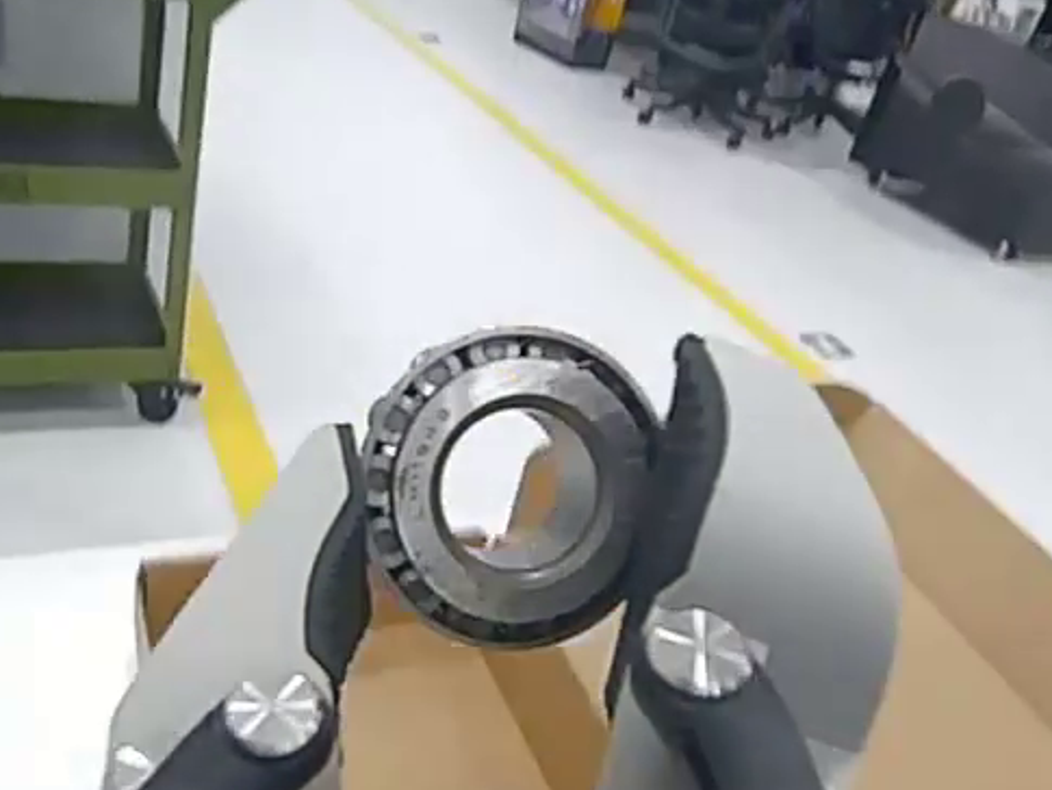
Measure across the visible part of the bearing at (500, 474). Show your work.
Actual size ≈ 4.0 cm
Edges: (465, 640), (533, 328)
Size in the image = √((533 - 465)² + (640 - 328)²) = 319 px
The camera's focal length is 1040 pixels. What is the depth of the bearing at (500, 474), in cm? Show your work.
Depth = focal length · actual size / size in the image = 1040 · 4.0 / 319 = 13.0 cm
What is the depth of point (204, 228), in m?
2.48
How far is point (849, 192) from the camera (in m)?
3.74
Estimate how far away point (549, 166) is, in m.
3.34
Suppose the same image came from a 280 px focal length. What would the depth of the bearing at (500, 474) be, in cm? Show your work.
Depth = focal length · actual size / size in the image = 280 · 4.0 / 319 = 3.5 cm
